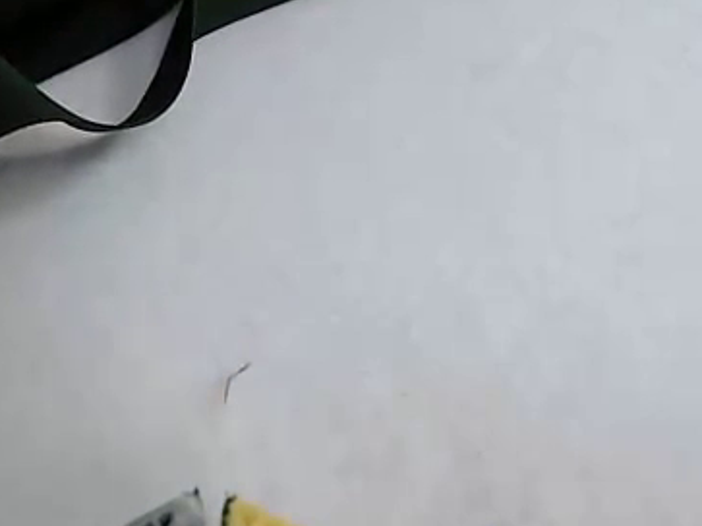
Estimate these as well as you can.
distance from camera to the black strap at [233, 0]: 355 mm
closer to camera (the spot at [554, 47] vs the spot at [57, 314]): the spot at [57, 314]
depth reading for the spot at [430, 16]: 370 mm
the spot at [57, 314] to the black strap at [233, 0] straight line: 163 mm
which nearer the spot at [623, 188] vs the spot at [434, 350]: the spot at [434, 350]
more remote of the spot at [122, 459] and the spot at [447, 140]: the spot at [447, 140]
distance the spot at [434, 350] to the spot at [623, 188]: 100 mm
